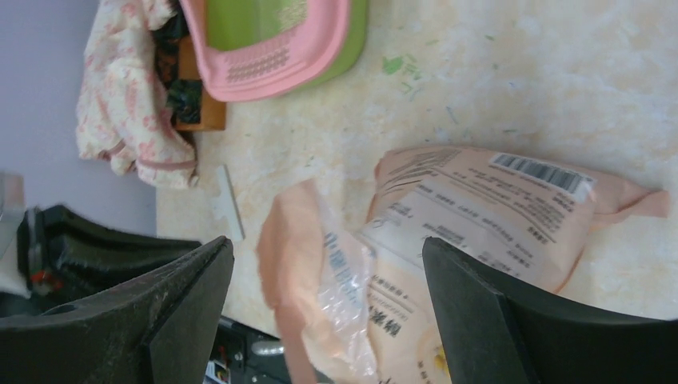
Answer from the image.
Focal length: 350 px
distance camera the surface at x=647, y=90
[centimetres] Around 29cm
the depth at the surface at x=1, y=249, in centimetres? Around 21cm
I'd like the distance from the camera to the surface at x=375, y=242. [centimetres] Around 27cm
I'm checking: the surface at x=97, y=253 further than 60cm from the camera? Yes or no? No
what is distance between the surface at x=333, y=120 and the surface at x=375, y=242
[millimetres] Around 264mm
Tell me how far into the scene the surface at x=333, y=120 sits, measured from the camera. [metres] Around 0.49m
